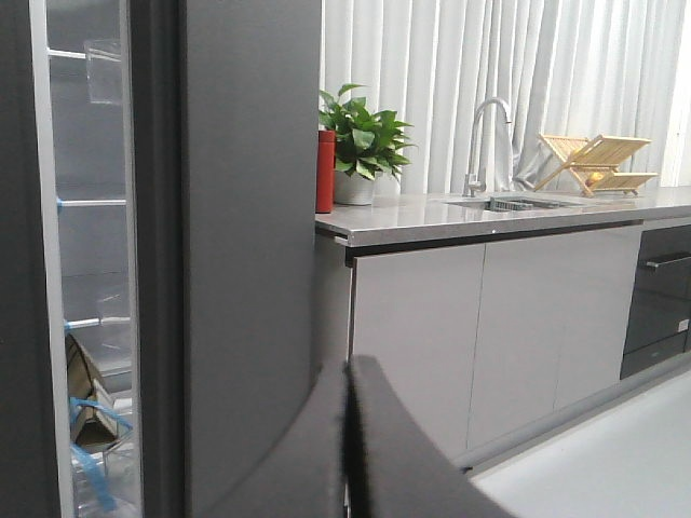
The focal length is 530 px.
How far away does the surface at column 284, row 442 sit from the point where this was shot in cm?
~8.0 cm
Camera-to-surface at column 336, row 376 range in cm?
~10.3 cm
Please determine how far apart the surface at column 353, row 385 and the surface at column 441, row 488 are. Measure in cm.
~3.2 cm
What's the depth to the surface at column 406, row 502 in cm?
~6.5 cm
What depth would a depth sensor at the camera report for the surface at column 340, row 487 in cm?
~6.8 cm
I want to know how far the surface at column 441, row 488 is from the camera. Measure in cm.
~6.8 cm
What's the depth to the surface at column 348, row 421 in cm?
~8.8 cm
